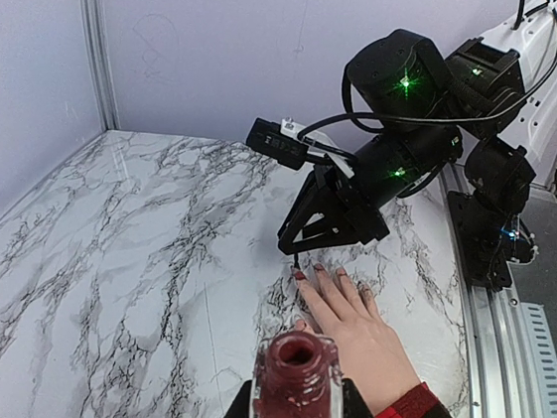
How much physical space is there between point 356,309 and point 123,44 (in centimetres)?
68.8

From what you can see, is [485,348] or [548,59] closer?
[548,59]

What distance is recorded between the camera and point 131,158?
58.7 centimetres

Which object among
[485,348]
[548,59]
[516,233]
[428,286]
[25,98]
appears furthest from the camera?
[25,98]

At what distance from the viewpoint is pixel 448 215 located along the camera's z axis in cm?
46.3

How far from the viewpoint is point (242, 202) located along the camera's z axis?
0.48 meters

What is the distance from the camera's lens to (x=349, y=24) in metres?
0.51

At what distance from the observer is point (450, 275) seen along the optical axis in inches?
14.57

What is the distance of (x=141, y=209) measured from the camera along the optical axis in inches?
18.45

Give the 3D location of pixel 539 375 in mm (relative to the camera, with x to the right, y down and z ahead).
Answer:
(282, 180, 254)

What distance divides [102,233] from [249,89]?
14.92 inches

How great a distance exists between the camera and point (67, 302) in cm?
33.1

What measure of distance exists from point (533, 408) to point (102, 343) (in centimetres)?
44.9

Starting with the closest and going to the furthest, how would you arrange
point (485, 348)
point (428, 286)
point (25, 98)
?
point (485, 348) → point (428, 286) → point (25, 98)

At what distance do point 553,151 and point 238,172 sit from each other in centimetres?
62.0

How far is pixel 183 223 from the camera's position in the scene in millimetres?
444

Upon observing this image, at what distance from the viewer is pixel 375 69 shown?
0.23m

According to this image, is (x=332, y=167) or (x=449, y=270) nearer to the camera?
(x=332, y=167)

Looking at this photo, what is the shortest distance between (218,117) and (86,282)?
43.3 cm

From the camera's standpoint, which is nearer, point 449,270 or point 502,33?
point 502,33

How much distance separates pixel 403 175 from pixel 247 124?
1.476 feet

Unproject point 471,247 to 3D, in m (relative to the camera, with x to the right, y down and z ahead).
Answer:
(0.259, 0.051, 0.399)

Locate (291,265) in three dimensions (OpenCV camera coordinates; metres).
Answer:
(0.015, 0.066, 0.385)
